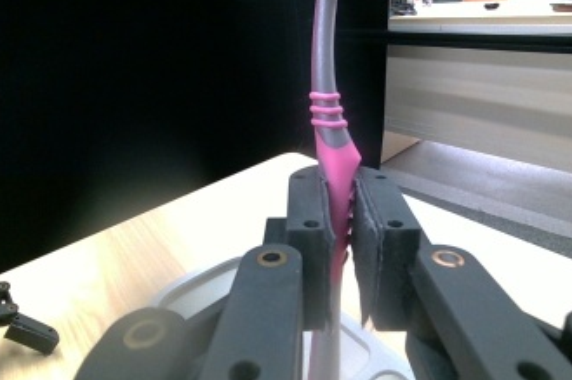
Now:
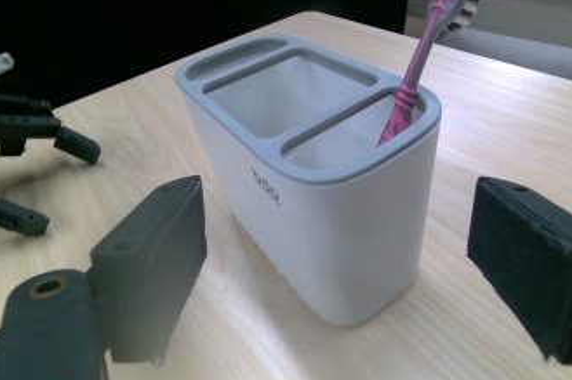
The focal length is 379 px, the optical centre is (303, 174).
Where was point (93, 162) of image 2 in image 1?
[48, 351]
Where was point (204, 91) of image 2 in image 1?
hidden
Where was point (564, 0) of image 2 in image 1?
[526, 123]
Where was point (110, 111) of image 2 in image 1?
[77, 271]
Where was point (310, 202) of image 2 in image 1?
out of view
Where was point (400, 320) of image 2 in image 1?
out of view
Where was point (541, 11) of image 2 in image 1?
[507, 131]
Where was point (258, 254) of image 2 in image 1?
out of view
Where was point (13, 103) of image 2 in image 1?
out of view
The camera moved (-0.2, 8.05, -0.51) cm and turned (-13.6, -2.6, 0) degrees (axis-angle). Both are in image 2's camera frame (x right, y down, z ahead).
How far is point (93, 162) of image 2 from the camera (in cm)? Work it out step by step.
Same point in image 1: (48, 351)
Lens distortion: small
Corrected for the turn = (48, 351) rotated by (13.6, 2.6, 0) degrees = (90, 247)
Shift in y = 247 - 162 = 85 px
Pixels from centre = 247 - 174 = 73 px
Depth = (focal length * move down - pixels from centre * move ahead) / shift = (379 * 8.05 - 73 * (-0.51)) / 85 = (3050.95 - (-37.23)) / 85 = 3088.18 / 85 = 36.3 cm
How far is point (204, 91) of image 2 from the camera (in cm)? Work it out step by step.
Same point in image 1: hidden, so can't triangulate
Estimated depth: about 19.9 cm
